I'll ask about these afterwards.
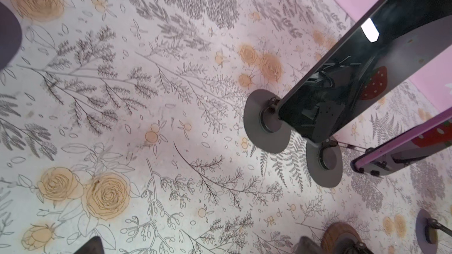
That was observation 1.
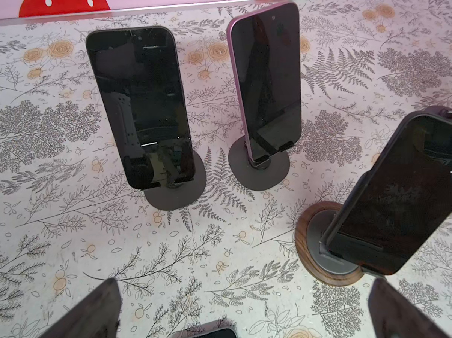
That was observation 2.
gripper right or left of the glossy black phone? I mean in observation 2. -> right
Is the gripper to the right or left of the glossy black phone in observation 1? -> left
